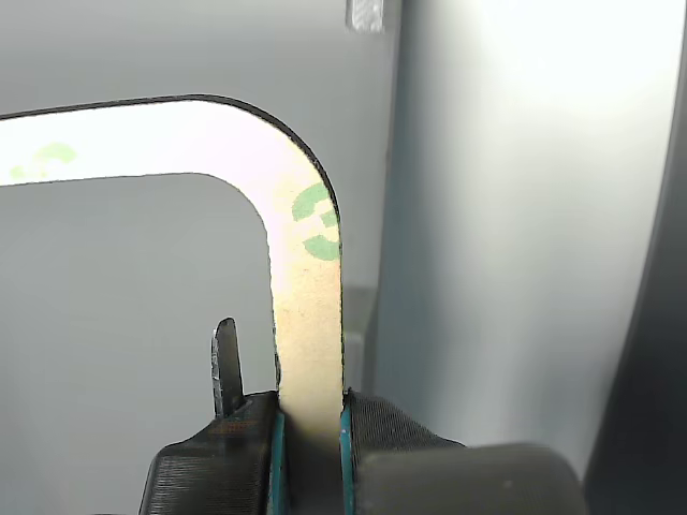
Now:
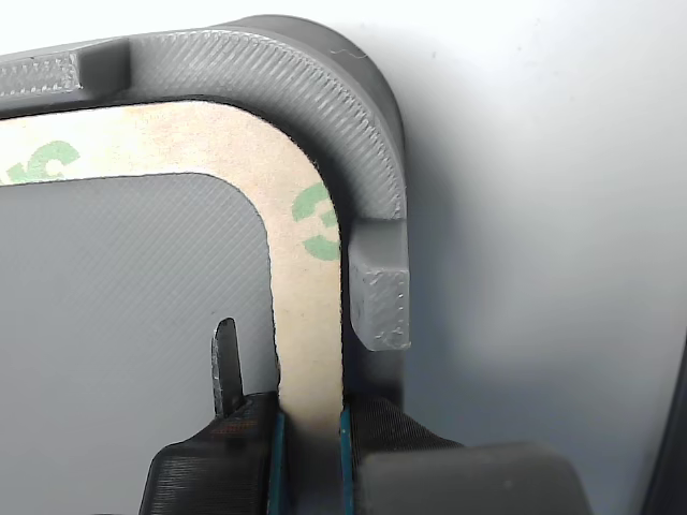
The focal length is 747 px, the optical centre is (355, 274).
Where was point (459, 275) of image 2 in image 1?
[460, 74]
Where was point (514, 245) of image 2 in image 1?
[508, 54]
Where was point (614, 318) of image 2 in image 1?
[596, 135]
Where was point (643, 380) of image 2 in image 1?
[623, 202]
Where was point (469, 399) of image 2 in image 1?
[463, 191]
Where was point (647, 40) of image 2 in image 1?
out of view
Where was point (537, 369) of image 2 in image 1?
[524, 171]
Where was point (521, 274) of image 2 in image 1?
[513, 80]
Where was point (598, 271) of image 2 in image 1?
[581, 89]
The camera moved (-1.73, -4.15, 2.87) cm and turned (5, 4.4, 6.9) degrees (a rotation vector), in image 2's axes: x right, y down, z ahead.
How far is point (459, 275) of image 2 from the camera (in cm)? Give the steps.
Same point in image 1: (460, 74)
Lens distortion: too large to triangulate
Estimated depth ≈ 17.9 cm
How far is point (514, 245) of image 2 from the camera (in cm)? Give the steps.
Same point in image 1: (508, 54)
Lens distortion: too large to triangulate
Estimated depth ≈ 17.6 cm
